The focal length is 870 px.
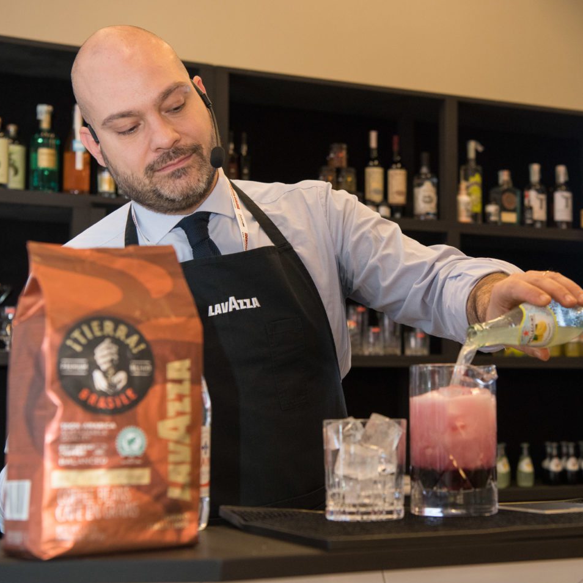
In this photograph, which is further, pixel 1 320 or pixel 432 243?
pixel 432 243

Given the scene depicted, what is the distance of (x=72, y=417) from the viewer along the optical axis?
2.51 feet

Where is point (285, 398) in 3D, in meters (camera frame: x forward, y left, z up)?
(1.48, 0.01, -0.18)

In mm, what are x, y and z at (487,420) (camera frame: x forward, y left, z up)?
(979, -222, -146)

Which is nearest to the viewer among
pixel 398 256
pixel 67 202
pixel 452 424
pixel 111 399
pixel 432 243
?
pixel 111 399

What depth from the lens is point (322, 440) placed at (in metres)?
1.49

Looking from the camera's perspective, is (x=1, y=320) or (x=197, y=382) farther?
(x=1, y=320)

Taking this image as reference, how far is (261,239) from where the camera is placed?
5.53 feet

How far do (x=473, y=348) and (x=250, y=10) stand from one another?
2.35m

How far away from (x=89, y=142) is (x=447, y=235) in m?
1.71

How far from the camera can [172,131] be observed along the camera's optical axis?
155 centimetres

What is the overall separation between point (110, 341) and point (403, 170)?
2525 mm

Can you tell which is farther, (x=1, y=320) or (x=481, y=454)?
(x=1, y=320)

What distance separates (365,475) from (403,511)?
9cm

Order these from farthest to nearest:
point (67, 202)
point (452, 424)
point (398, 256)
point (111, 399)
point (67, 202)
point (398, 256)
point (452, 424)
point (111, 399)

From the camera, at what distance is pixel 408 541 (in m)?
0.77

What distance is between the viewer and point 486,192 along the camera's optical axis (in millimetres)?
3688

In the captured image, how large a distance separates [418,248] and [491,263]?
28cm

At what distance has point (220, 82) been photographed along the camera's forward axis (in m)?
2.88

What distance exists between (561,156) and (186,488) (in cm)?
336

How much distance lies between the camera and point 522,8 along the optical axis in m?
3.60

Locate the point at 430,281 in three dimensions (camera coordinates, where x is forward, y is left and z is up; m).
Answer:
(1.56, -0.25, 0.02)

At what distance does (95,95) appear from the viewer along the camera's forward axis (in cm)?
161
